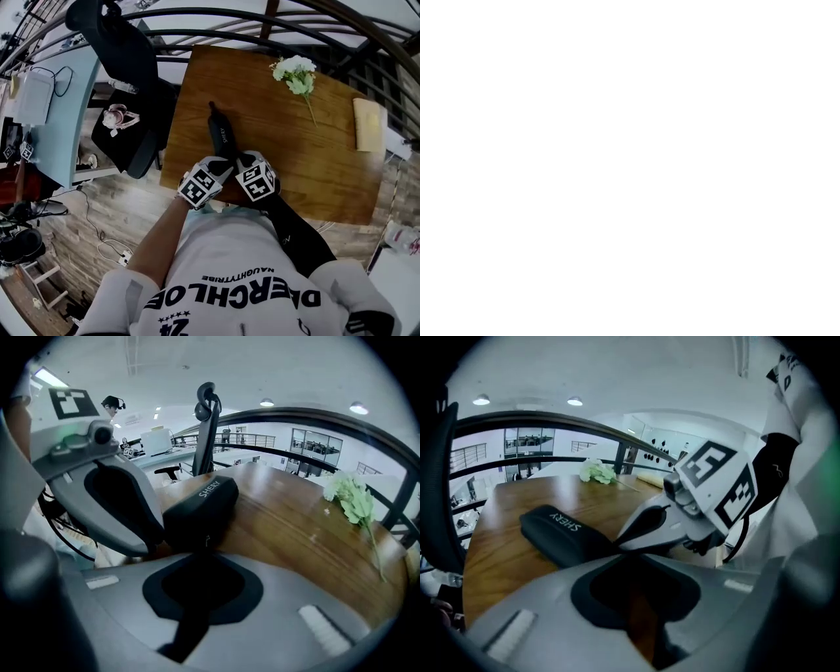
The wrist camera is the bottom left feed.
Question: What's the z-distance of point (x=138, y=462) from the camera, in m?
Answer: 0.793

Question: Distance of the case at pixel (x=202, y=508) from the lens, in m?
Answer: 0.114

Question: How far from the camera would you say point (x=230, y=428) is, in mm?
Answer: 4029

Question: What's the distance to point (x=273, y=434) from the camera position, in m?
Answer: 4.425

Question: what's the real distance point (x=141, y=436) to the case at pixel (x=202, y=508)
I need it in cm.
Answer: 110.9

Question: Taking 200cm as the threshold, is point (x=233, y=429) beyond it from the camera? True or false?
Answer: True

